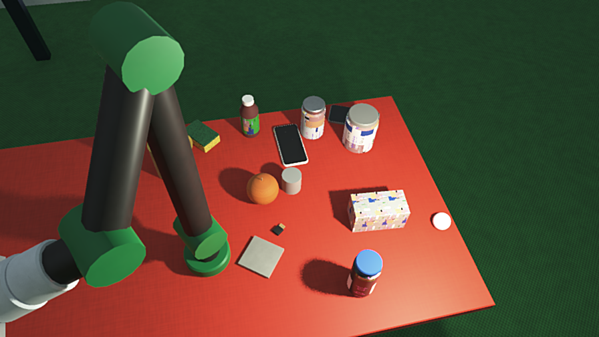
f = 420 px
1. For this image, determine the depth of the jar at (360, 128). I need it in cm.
I'd estimate 112.2 cm.
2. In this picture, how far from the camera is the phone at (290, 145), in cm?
120.4 cm, roughly.
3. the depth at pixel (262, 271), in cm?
Close to 97.7 cm.
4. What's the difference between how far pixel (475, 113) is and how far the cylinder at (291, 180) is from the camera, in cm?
It's 154.9 cm farther away.
